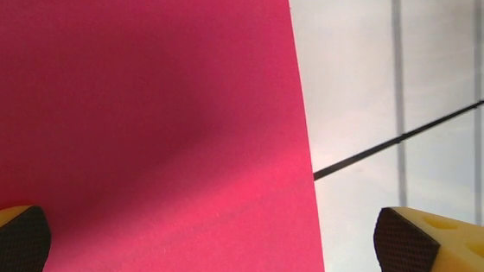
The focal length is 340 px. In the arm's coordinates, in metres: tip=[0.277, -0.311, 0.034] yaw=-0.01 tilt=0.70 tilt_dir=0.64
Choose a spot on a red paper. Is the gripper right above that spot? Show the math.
Red paper: pixel (116, 91)
Spot straight below the gripper: (168, 196)
Offset right in the image ≈ -0.017 m
Offset up in the image ≈ 0.036 m
Image right, in the arm's axes = (cos(yaw), sin(yaw)) = (cos(-0.01), sin(-0.01)) = (1.000, -0.010)
Image up, in the arm's axes = (-sin(yaw), cos(yaw)) = (0.010, 1.000)
Move = offset right × image right + offset up × image up = -0.017 × (1.000, -0.010) + 0.036 × (0.010, 1.000) = (-0.017, 0.036) m
New position = tip + move = (0.277, -0.311) + (-0.017, 0.036) = (0.260, -0.275) m
Distance to move = √((-0.017)² + 0.036²) = 0.040 m
Lined up (within 0.02 m)? 0.040 ≥ 0.02, so no
